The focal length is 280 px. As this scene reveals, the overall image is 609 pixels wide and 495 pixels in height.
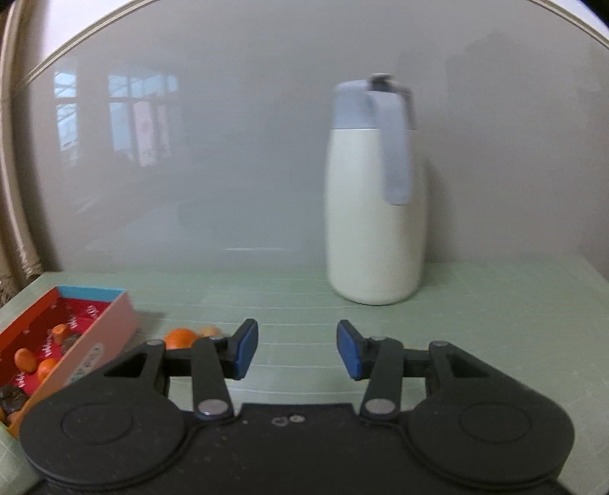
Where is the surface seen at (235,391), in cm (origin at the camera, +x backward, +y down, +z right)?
(-23.4, 12.1, -5.7)

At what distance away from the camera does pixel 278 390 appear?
234 millimetres

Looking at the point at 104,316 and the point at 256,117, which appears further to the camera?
the point at 256,117

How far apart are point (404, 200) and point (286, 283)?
22.2 centimetres

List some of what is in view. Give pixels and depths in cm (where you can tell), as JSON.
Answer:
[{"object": "box", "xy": [95, 335], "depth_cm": 23.6}, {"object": "tall cream thermos jug", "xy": [375, 198], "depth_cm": 28.4}, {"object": "small tan fruit", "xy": [208, 330]}]

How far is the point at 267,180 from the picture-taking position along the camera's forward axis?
16.62 inches

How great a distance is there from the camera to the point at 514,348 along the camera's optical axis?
230mm

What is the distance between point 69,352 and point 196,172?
1.091 ft

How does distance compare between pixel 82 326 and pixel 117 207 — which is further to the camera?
pixel 117 207

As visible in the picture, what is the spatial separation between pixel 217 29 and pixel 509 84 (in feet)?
1.570

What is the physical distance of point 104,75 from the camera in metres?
0.361

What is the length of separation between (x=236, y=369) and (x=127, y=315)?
0.280 m

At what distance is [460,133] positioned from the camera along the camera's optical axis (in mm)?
352

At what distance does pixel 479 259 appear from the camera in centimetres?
41.7

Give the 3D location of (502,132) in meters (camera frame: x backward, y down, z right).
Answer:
(-0.336, -0.204, 0.329)

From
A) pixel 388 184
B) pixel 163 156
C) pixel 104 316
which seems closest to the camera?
pixel 388 184

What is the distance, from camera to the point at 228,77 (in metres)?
0.361

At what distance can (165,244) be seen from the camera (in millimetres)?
489
